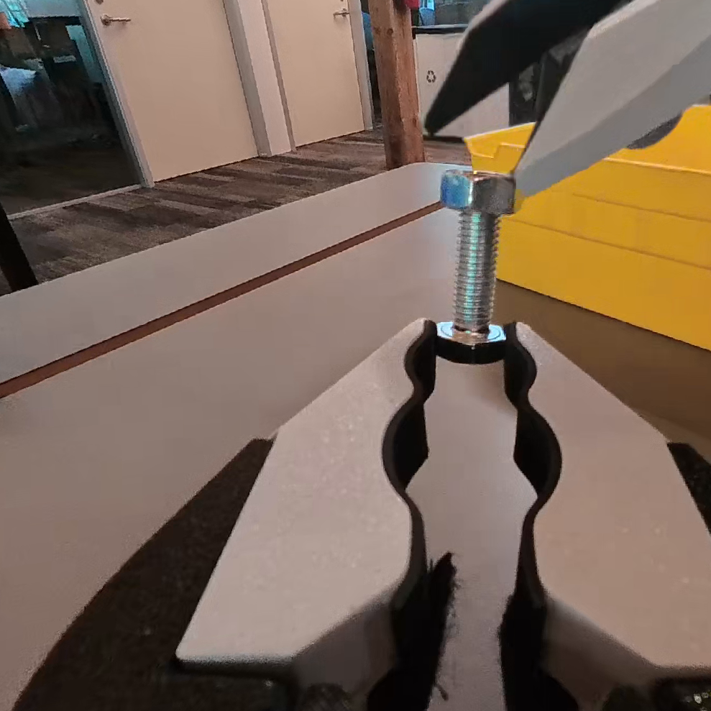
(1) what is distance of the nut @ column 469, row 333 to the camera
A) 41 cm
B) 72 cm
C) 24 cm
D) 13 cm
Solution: D) 13 cm
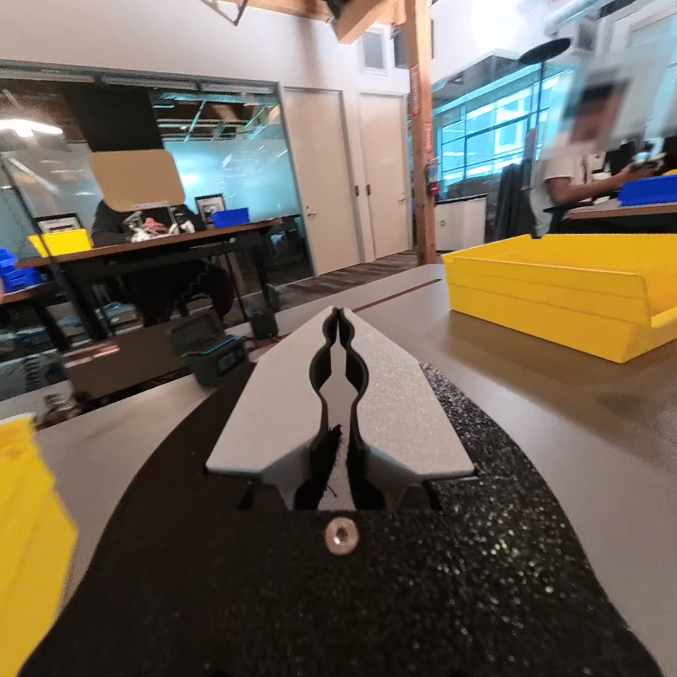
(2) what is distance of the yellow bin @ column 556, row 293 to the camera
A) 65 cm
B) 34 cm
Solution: B) 34 cm
